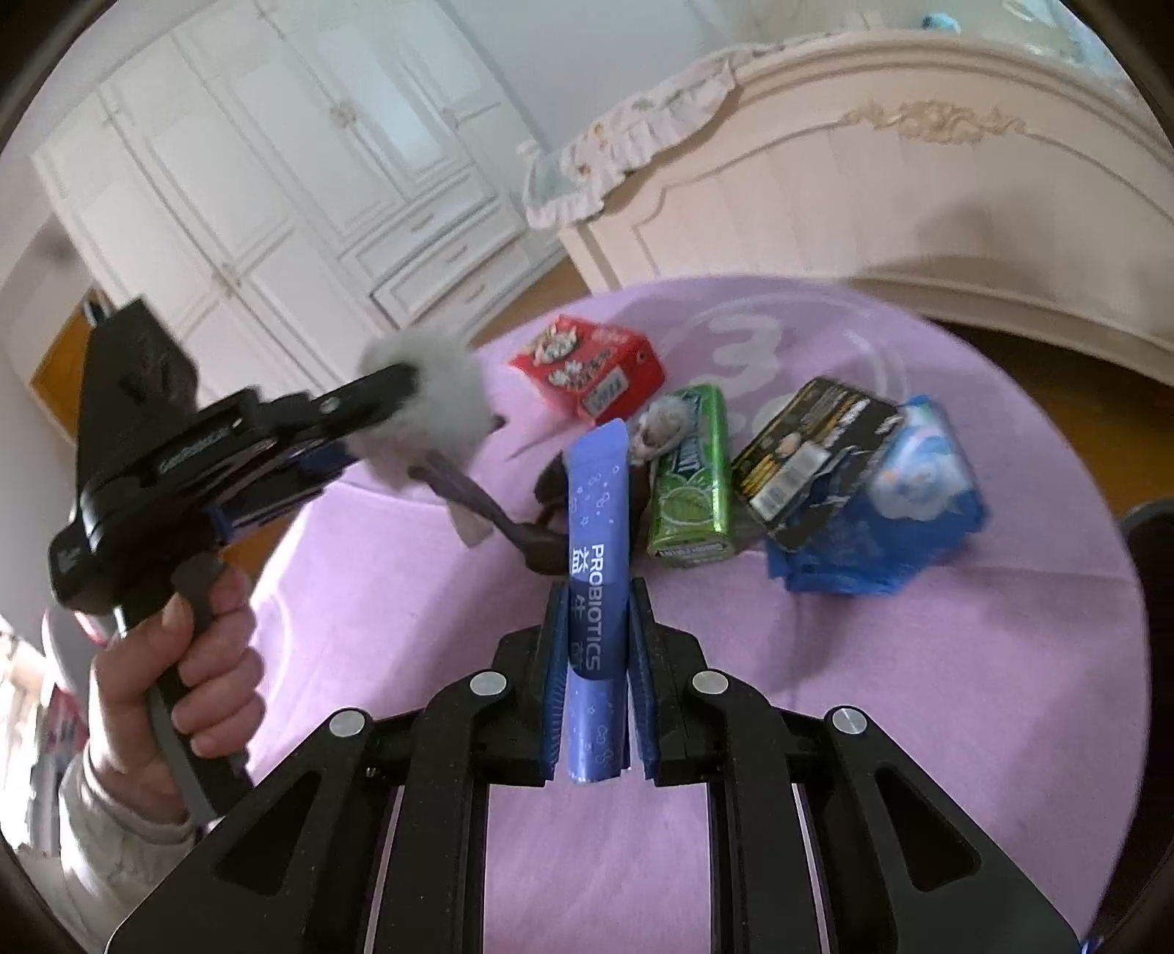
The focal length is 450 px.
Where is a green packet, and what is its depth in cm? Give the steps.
Position in the image: (690, 481)
Edge pixels: (653, 478), (729, 472)
Apparent size = sqrt((729 - 653)^2 + (478 - 472)^2) = 76 px
Real size: about 3.0 cm
Distance = focal length * real size / apparent size = 450 * 3.0 / 76 = 17.8 cm
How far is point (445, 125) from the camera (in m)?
1.658
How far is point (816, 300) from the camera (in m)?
0.215
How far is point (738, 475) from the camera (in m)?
0.172
